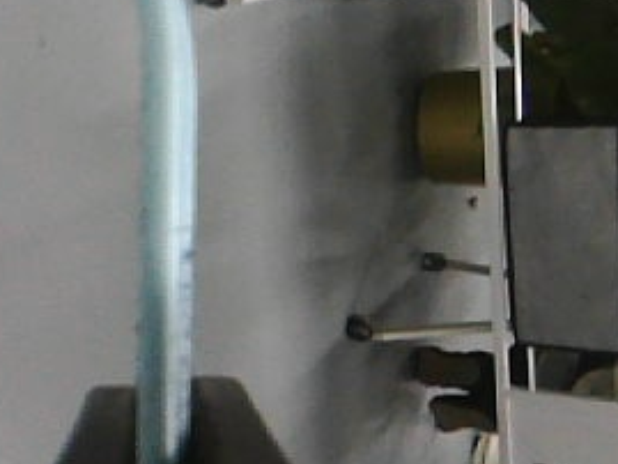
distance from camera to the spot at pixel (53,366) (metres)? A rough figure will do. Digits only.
1.5
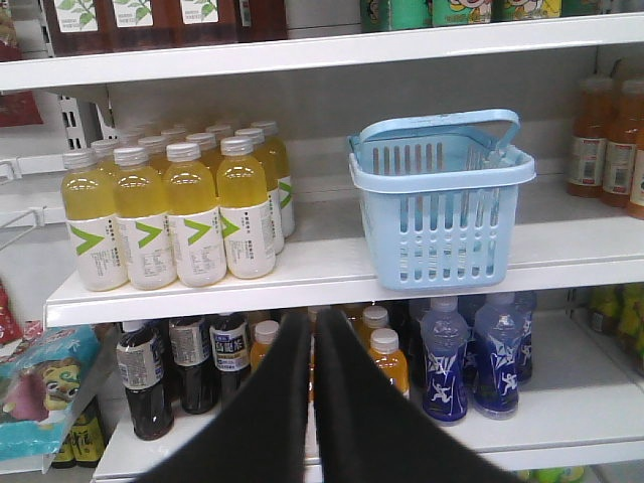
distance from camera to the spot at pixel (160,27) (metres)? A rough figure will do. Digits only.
0.6
